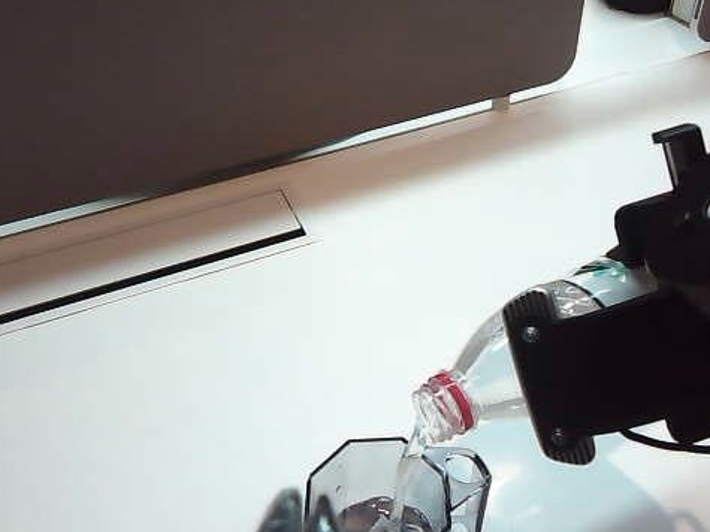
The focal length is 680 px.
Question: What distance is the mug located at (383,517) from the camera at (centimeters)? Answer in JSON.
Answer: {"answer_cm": 43.7}

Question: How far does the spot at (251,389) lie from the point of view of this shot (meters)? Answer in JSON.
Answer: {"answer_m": 0.563}

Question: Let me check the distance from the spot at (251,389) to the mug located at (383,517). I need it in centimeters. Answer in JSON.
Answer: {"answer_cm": 17.3}

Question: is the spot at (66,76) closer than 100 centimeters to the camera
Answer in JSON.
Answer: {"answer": true}

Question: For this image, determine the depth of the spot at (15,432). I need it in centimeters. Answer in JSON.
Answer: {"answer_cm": 54.8}

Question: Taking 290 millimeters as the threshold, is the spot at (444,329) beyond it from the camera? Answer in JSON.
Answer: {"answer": true}

